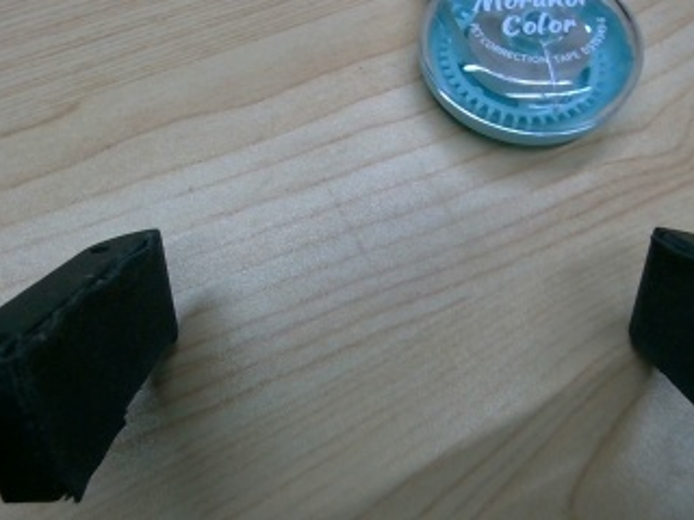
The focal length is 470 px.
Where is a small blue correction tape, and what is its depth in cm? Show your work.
Pixel: (532, 61)
Opposite edges: (423, 72), (638, 72)
Size in pixels = 638 - 423 = 215 px
True size ~ 4.9 cm
Distance = focal length * true size / size in pixels = 470 * 4.9 / 215 = 10.7 cm
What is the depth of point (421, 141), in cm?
11.2
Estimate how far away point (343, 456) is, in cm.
8.6
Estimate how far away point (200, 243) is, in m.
0.10
